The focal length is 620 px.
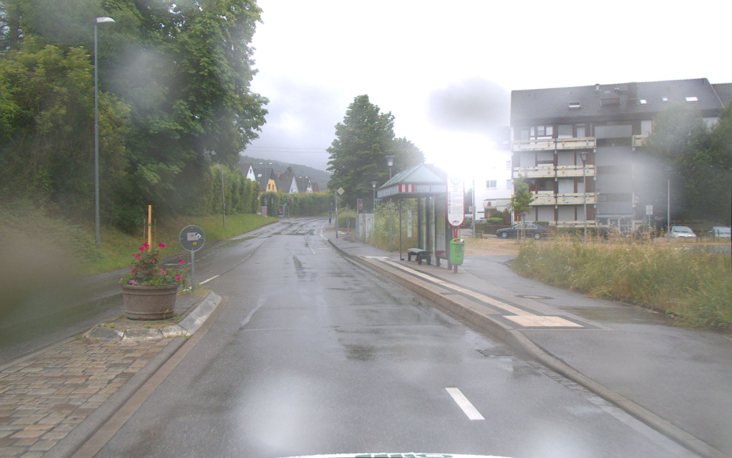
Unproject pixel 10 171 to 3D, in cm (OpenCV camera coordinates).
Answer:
(-1250, -175, 2130)

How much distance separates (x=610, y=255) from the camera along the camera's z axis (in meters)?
12.9

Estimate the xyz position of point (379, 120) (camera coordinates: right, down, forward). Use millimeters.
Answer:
(866, -11098, 68497)

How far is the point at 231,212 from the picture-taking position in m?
71.5

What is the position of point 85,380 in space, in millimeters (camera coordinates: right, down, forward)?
(-2786, 1433, 5977)

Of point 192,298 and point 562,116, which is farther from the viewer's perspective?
point 562,116

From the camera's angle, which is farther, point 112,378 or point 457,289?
point 457,289

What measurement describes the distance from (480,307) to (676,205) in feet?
168

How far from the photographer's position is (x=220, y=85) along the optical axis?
104ft

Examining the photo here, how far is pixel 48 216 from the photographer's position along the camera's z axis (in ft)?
74.1

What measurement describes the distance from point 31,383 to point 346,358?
317 cm

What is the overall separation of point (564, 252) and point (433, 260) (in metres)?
6.28

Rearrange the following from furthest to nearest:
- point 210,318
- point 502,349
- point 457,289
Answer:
point 457,289
point 210,318
point 502,349

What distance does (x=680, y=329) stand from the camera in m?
8.64

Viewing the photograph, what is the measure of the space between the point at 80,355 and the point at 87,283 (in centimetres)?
1086

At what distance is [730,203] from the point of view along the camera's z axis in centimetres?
5319

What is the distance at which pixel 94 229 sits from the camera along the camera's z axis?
26010 millimetres

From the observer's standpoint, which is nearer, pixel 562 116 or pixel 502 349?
pixel 502 349

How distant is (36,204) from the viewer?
21.5 m

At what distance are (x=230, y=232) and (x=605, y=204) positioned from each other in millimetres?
37508

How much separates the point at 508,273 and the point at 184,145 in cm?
2070

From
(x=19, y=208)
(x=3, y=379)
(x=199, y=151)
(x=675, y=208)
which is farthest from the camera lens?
(x=675, y=208)

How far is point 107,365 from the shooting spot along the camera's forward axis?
21.3 ft
